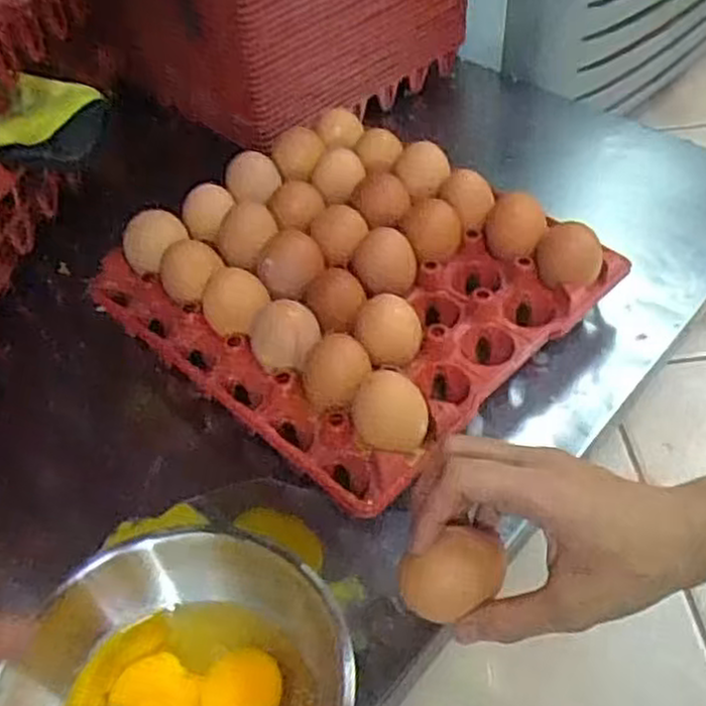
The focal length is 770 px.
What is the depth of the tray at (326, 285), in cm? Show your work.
Opposite edges: (191, 190), (473, 419)
True size ≈ 26.0 cm
Size in the image = √((473 − 191)² + (419 − 190)²) = 363 px
Depth = focal length × true size / size in the image = 770 × 26.0 / 363 = 55.2 cm
